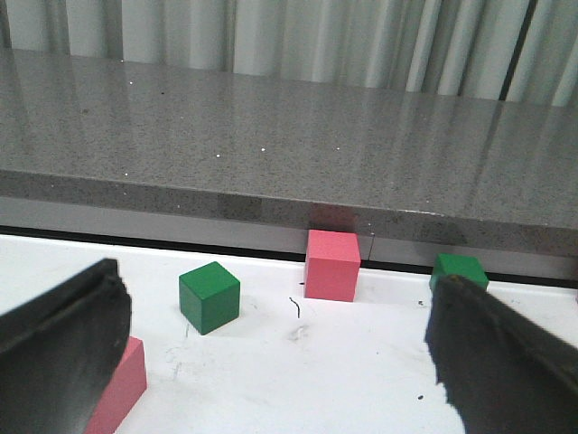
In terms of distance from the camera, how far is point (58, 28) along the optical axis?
3.599 ft

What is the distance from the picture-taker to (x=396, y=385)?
17.01 inches

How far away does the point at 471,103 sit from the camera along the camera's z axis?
3.388 ft

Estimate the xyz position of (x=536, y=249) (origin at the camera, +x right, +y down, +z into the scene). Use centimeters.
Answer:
(31.3, 6.6, 56.6)

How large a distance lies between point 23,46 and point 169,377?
40.09 inches

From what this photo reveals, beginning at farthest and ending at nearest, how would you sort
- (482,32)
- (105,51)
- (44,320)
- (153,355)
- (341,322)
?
(105,51), (482,32), (341,322), (153,355), (44,320)

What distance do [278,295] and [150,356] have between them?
0.525ft

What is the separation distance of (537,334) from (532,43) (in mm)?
1139

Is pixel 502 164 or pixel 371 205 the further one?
pixel 502 164

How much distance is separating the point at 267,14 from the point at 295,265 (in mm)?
680

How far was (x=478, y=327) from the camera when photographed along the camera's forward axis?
0.09 m

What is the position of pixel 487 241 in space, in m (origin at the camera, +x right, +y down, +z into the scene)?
(0.250, 0.057, 0.564)

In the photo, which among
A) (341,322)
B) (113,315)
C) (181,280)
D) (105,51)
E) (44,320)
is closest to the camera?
(44,320)

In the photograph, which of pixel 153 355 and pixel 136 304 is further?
pixel 136 304

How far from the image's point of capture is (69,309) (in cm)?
7.7

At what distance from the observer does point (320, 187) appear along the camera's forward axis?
1.913 ft

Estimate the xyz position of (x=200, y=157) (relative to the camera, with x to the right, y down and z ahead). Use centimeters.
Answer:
(-12.7, -5.6, 63.2)

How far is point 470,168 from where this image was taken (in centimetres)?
68.5

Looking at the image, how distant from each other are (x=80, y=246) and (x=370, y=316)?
0.38 meters

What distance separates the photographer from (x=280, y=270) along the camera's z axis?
570 millimetres

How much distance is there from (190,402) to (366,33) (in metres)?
0.90

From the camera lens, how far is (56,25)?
43.06 inches

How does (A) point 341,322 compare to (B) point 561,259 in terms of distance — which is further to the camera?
(B) point 561,259
